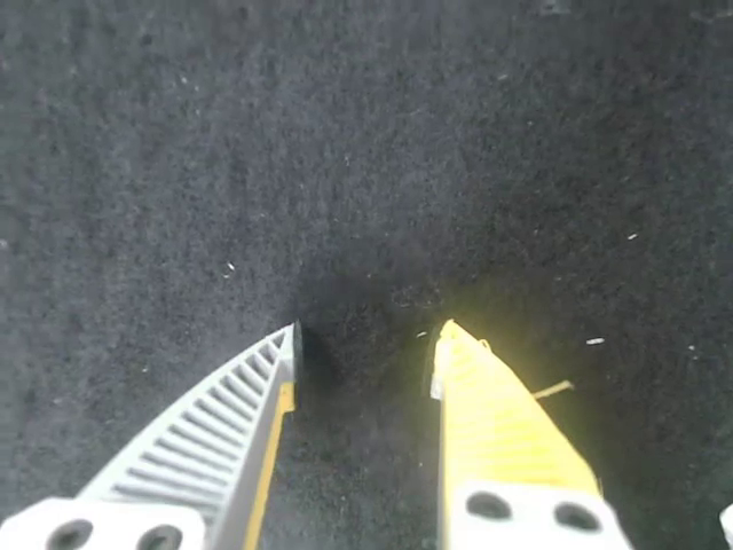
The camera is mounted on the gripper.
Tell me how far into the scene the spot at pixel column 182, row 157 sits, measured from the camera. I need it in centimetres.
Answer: It's 11.1 cm away.
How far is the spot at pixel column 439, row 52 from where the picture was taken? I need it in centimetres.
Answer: 10.8 cm from the camera.
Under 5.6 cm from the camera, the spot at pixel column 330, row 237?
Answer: no
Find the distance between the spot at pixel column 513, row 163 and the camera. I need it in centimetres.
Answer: 11.2 cm or so.
